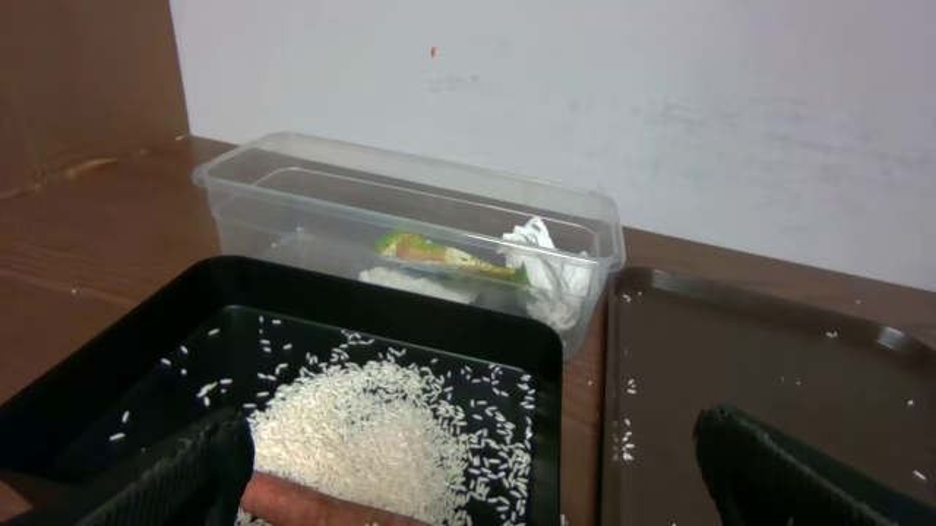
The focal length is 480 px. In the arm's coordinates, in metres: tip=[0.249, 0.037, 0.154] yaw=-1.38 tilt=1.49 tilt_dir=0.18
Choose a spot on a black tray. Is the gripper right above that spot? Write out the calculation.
Black tray: pixel (111, 379)
Where the gripper would land: below the picture
Offset right in the picture ≈ -0.190 m
Offset up in the picture ≈ 0.138 m
Picture right, in the arm's axes = (cos(yaw), sin(yaw)) = (cos(-1.38), sin(-1.38)) = (0.190, -0.982)
Picture up, in the arm's axes = (-sin(yaw), cos(yaw)) = (0.982, 0.190)
Move = offset right · picture right + offset up · picture up = -0.190 · (0.190, -0.982) + 0.138 · (0.982, 0.190) = (0.099, 0.213) m
Target = tip + move = (0.249, 0.037) + (0.099, 0.213) = (0.348, 0.250) m
Distance to move = √(0.099² + 0.213²) = 0.235 m
Lined up (within 0.02 m)? 0.235 ≥ 0.02, so no
